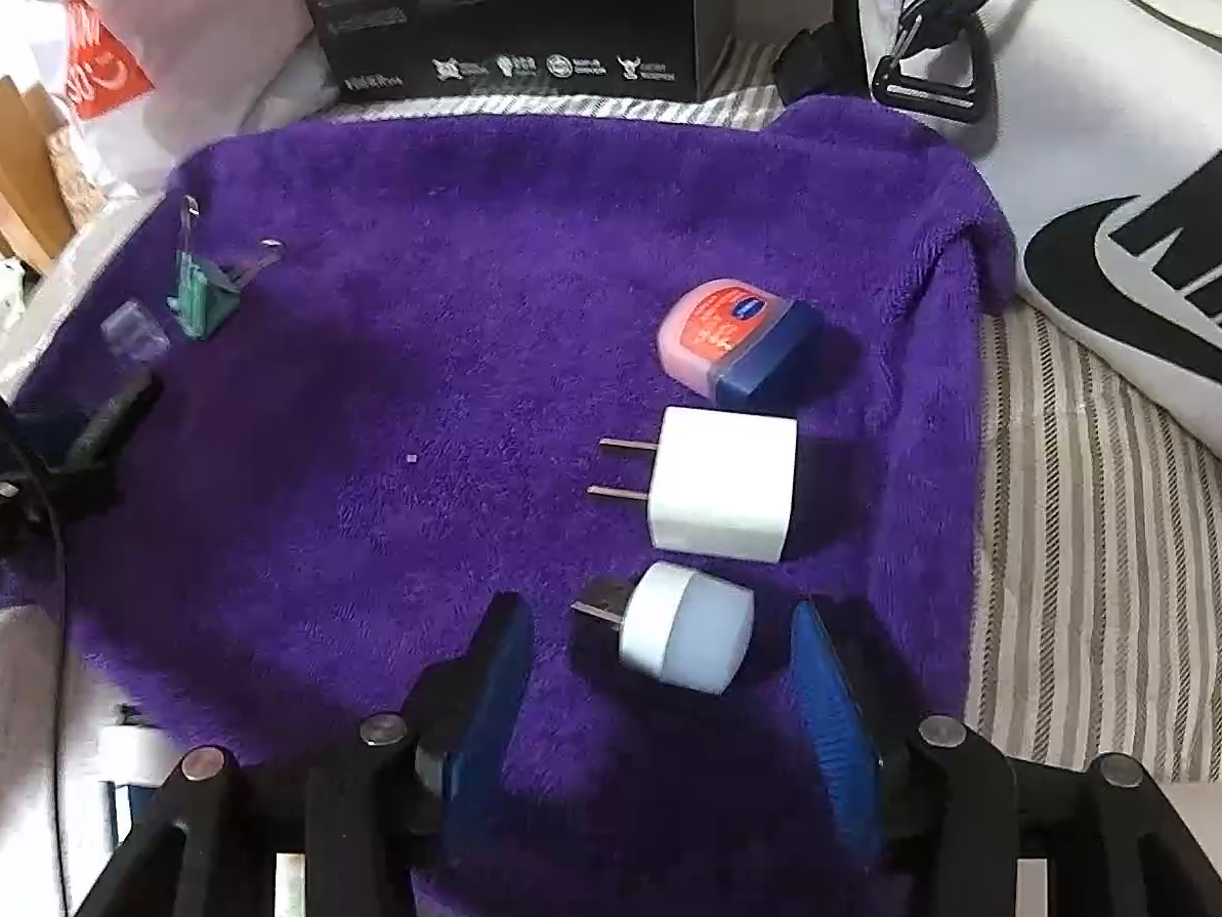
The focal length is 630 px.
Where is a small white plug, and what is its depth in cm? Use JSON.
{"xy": [686, 639], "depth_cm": 11.4}
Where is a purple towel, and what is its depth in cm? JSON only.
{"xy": [446, 327], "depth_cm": 18.6}
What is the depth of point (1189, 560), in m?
0.13
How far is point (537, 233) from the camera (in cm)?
20.3
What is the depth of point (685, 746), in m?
0.12
